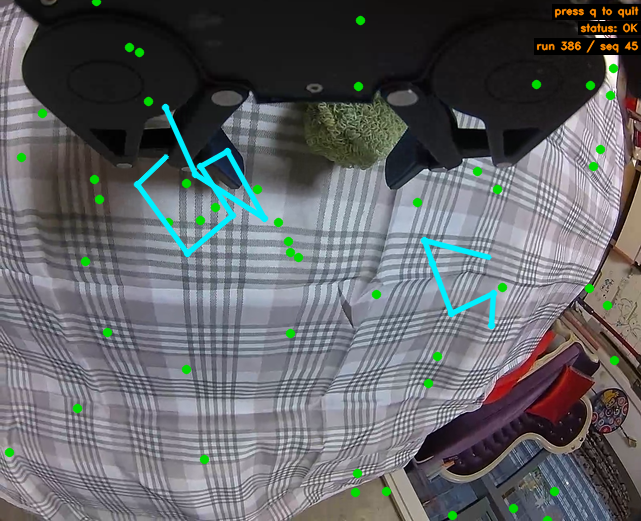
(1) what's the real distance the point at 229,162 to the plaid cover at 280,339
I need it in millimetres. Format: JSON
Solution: {"estimate_mm": 194}
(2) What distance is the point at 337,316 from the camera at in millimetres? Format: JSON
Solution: {"estimate_mm": 272}
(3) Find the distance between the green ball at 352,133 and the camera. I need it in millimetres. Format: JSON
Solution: {"estimate_mm": 143}
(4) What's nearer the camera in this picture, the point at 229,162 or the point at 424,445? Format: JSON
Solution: {"estimate": "point at 229,162"}
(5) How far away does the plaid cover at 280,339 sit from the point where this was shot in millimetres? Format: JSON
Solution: {"estimate_mm": 269}
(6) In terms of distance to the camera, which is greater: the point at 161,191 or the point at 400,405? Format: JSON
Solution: {"estimate": "point at 400,405"}
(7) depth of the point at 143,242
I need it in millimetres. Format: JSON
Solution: {"estimate_mm": 180}
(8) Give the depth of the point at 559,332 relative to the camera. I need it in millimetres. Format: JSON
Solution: {"estimate_mm": 1573}
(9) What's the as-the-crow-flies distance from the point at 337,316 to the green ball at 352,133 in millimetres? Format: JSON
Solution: {"estimate_mm": 174}
